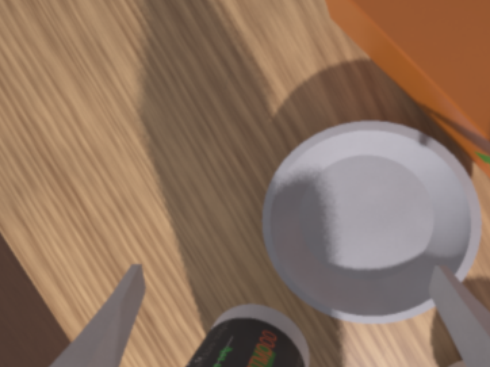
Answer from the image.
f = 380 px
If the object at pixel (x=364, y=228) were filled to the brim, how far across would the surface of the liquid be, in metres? around 0.089m
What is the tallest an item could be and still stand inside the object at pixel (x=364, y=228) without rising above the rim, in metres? around 0.015m
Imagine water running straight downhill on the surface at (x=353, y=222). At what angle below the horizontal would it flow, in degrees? around 0 deg
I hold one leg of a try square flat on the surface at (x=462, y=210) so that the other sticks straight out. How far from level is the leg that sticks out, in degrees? around 33 deg
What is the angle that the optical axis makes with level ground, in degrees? around 71 deg
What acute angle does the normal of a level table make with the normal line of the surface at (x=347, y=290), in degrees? around 44 deg
